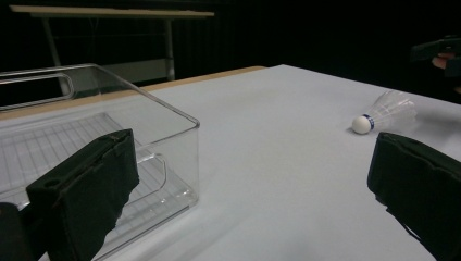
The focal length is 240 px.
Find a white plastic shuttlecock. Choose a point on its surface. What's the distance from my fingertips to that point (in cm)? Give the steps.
Where the fingertips would meet: at (251, 144), depth ≈ 11.2 cm
White plastic shuttlecock: at (390, 113), depth ≈ 34.9 cm
Ahead = object depth - fingertip depth = 34.9 - 11.2 = 23.7 cm
Right of the fingertips ≈ 23.0 cm
Down from the fingertips ≈ -3.1 cm
Total distance = sqrt(ahead^2 + right^2 + down^2) = sqrt(23.7^2 + 23.0^2 + (-3.1)^2) = 33.2 cm
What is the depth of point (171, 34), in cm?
165.4
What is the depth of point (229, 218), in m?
0.202
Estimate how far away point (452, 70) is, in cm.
30.1
